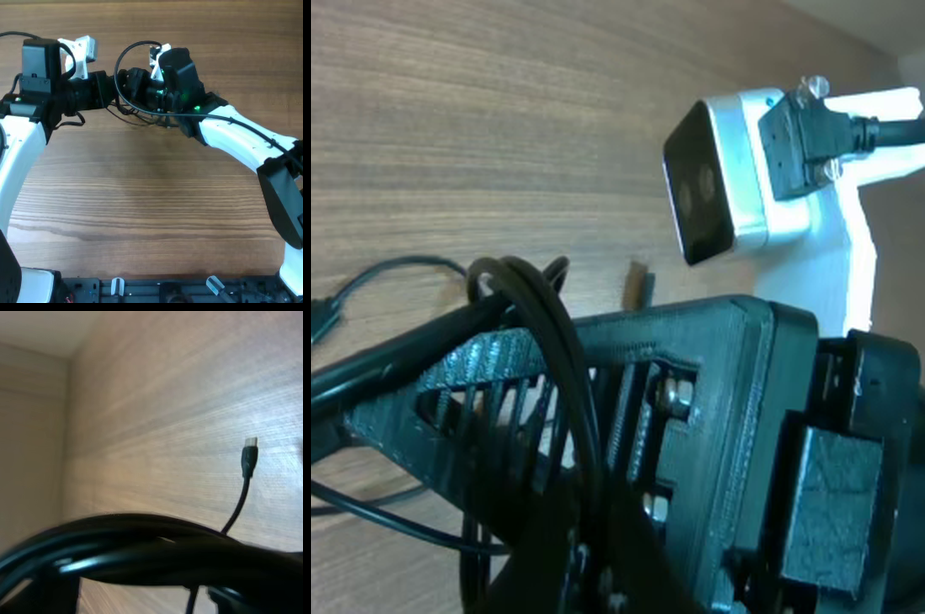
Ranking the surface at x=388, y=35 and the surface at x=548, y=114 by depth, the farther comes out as the surface at x=548, y=114.
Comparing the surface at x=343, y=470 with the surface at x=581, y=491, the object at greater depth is the surface at x=343, y=470.
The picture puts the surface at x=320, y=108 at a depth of 0.26 m.
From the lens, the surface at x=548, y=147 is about 0.36 m away.
